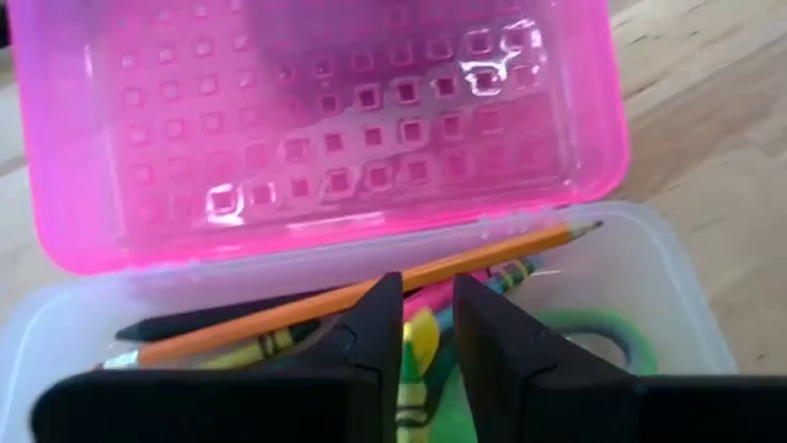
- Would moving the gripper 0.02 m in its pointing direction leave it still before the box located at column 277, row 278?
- yes
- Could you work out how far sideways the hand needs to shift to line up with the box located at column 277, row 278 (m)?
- 0.055 m to the left
